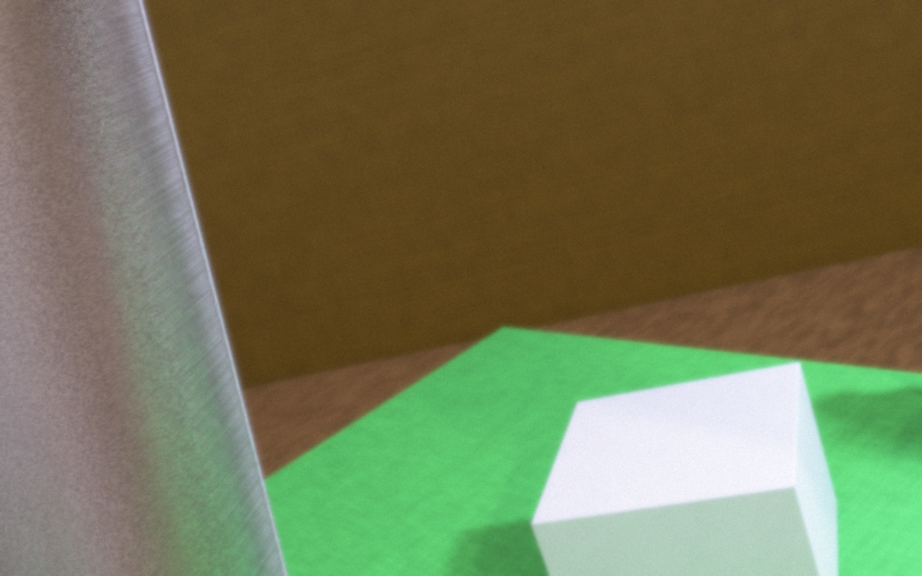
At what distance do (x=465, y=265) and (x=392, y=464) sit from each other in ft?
8.69

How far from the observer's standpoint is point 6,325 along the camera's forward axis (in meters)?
0.20

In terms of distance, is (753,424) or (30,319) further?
(753,424)

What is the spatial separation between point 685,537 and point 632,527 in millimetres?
27

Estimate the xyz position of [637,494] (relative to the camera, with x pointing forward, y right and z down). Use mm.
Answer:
(628, 90, 106)

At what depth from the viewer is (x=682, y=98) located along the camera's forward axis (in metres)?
3.28

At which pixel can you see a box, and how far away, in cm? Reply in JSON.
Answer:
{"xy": [693, 483], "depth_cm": 62.0}

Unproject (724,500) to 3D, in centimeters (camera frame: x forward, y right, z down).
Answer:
(60.1, 12.9, 10.4)

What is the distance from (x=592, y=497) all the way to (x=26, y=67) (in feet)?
1.59

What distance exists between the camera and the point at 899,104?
3143mm

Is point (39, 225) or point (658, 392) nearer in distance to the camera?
point (39, 225)

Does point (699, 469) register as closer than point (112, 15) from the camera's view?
No

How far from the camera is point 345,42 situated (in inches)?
136.17

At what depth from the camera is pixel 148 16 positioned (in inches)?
140.99

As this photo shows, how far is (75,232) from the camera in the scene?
20.8 centimetres

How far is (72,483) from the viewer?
0.711 ft

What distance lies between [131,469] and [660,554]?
445mm

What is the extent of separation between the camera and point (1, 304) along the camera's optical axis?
0.20 metres
